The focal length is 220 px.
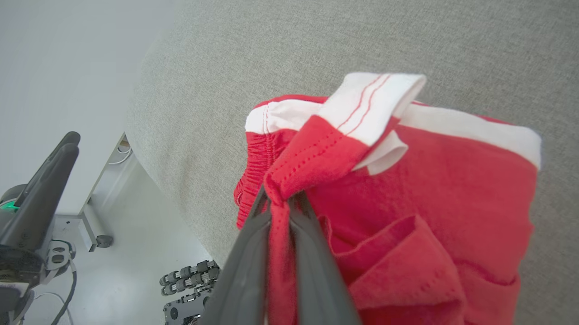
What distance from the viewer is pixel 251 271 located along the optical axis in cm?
6.0

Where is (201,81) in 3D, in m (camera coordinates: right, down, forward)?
(-0.105, -0.099, 0.271)

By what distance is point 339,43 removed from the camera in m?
0.180

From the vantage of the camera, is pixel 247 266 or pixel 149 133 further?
pixel 149 133

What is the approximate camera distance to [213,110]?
0.250 metres

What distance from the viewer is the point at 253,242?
0.068m

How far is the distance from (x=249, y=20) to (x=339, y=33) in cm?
11.7

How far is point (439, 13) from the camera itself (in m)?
0.149

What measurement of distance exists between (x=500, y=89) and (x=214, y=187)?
24.1cm

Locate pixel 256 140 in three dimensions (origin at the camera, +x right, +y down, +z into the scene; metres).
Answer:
(-0.018, -0.013, 0.130)

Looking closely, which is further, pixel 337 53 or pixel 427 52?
pixel 337 53

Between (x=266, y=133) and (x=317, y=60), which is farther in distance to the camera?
(x=317, y=60)

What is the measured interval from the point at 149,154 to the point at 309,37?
10.84 inches

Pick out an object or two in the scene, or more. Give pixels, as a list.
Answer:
- garment (443, 189)

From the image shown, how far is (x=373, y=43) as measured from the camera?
0.546 feet

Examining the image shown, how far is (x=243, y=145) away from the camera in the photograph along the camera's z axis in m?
0.217

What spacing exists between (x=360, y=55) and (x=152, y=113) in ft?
1.007

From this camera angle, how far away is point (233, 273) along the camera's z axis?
5.9 cm
